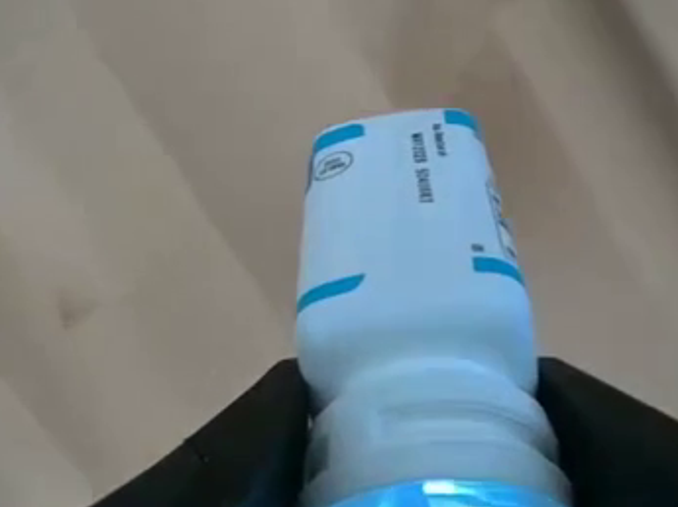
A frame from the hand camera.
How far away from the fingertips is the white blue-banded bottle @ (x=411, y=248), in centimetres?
Looks like 2.6 centimetres.
